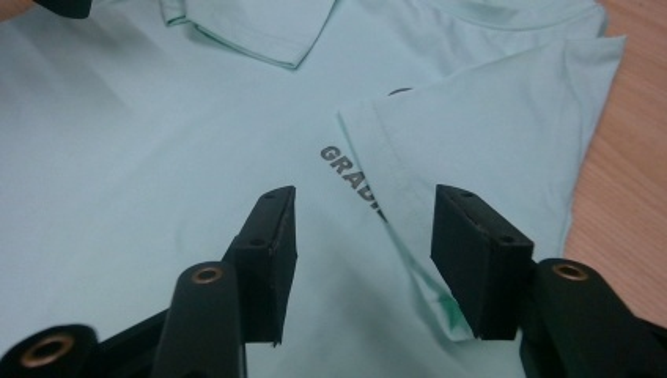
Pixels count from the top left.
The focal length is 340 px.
What's the range from the camera to the spot at pixel (19, 174)? Answer in a sentence. -> I'd say 164 millimeters.
What's the range from the camera to the spot at pixel (158, 296)? Answer in a sentence. -> I'd say 136 millimeters.
What's the range from the camera to the spot at pixel (368, 57)? Answer in a sentence. -> I'd say 198 millimeters.
What's the range from the camera to the spot at pixel (532, 139)? Answer in a sentence. -> I'd say 170 millimeters.
What's the range from the camera to the spot at pixel (211, 177)? Answer in a sentence. -> I'd say 161 millimeters.
What's the range from the camera to the spot at pixel (32, 192)? Answer in a sentence. -> I'd say 159 millimeters.
Please report the distance between the lens and the spot at pixel (485, 82). Tell me briefly. -> Roughly 185 millimeters.
Distance of the spot at pixel (211, 177) relative to the spot at pixel (158, 296)? Tell me briefly. -> Straight line: 56 millimeters.
